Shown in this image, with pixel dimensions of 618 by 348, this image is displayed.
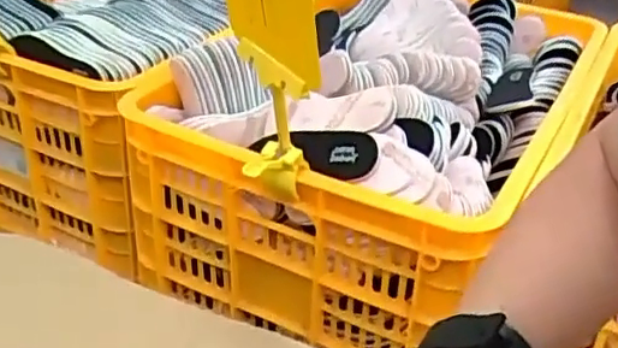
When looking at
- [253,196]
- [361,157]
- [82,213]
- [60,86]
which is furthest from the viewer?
[82,213]

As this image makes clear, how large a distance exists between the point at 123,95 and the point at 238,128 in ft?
0.420

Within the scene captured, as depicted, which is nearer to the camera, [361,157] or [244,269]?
[361,157]

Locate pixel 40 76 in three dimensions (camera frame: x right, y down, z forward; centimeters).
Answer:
(-30.6, -11.1, 82.1)

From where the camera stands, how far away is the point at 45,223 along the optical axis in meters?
0.973

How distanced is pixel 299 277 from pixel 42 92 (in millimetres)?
370

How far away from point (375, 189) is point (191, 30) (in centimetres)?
41.3

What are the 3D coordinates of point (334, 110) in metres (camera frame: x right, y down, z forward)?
(0.025, -0.063, 0.707)

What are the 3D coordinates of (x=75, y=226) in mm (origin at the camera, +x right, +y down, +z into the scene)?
(-304, 68, 948)

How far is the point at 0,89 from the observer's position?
876 millimetres

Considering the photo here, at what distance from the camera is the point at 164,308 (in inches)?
23.20

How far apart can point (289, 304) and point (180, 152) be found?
194 millimetres

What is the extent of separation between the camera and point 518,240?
0.351 m

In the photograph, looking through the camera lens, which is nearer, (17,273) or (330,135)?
(17,273)

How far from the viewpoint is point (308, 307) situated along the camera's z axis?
750mm

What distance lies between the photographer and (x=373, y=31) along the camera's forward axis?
3.173 ft

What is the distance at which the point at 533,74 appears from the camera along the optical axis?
95.7 cm

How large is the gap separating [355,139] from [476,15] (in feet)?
1.665

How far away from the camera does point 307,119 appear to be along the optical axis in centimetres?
71.4

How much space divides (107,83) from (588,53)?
23.88 inches

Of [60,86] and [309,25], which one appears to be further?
[60,86]

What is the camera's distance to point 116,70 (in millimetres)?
800

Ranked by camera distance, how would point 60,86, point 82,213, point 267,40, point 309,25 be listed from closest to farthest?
1. point 309,25
2. point 267,40
3. point 60,86
4. point 82,213
